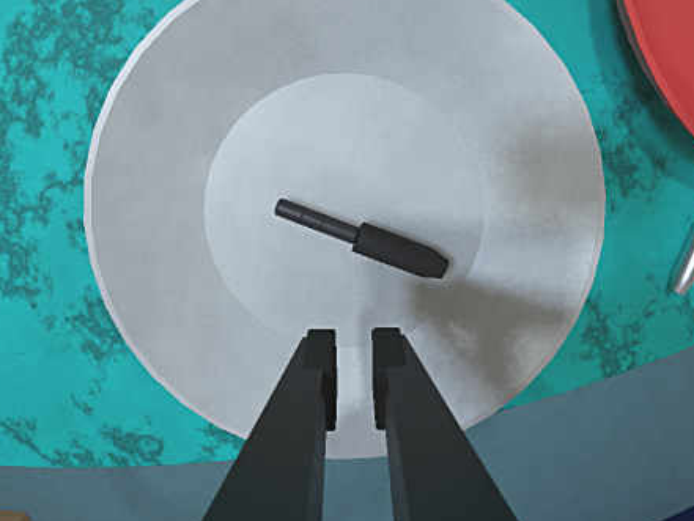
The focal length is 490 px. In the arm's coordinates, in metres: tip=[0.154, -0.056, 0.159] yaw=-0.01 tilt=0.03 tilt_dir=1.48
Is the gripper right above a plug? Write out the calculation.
Plug: at (370, 241)
Where the gripper would land: (352, 270)
Gap right in the picture ≈ 0.006 m
Gap up in the picture ≈ 0.014 m
Picture right, in the arm's axes = (cos(yaw), sin(yaw)) = (cos(-0.01), sin(-0.01)) = (1.000, -0.010)
Picture up, in the arm's axes = (-sin(yaw), cos(yaw)) = (0.010, 1.000)
Move = gap right * picture right + gap up * picture up = 0.006 * (1.000, -0.010) + 0.014 * (0.010, 1.000) = (0.006, 0.014) m
New position = tip + move = (0.154, -0.056) + (0.006, 0.014) = (0.160, -0.042) m
Length of the move = sqrt(0.006^2 + 0.014^2) = 0.015 m
Lined up (within 0.02 m)? 0.015 < 0.02, so yes
